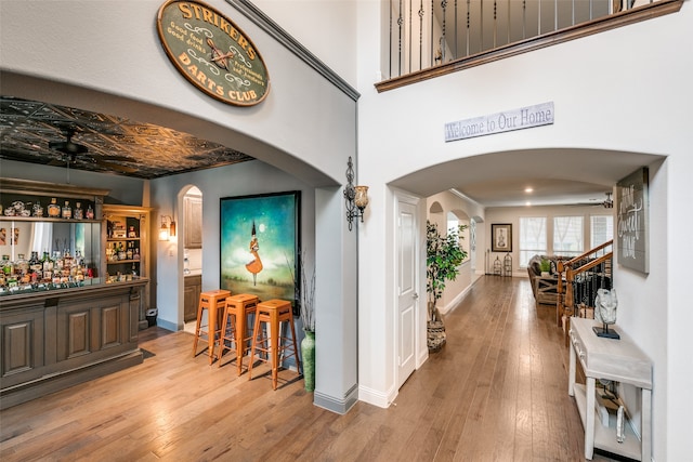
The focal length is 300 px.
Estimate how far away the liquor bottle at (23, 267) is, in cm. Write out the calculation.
Edge pixels: (21, 253), (22, 283)
Physical span ≈ 37.1 cm
Span in pixels = √((22 − 21)² + (283 − 253)²) = 30 px
Depth = focal length × physical span / span in pixels = 300 × 37.1 / 30 = 371.0 cm
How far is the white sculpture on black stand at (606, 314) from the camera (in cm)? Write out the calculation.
Edge pixels: (606, 289), (606, 338)
Physical span ≈ 38.4 cm
Span in pixels = 338 − 289 = 49 px
Depth = focal length × physical span / span in pixels = 300 × 38.4 / 49 = 235.1 cm
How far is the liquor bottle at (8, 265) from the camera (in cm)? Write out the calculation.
Edge pixels: (7, 255), (7, 276)
Physical span ≈ 26.7 cm
Span in pixels = 276 − 255 = 21 px
Depth = focal length × physical span / span in pixels = 300 × 26.7 / 21 = 381.4 cm
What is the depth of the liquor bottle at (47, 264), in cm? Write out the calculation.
Edge pixels: (47, 252), (47, 282)
Physical span ≈ 39.3 cm
Span in pixels = 282 − 252 = 30 px
Depth = focal length × physical span / span in pixels = 300 × 39.3 / 30 = 393.0 cm
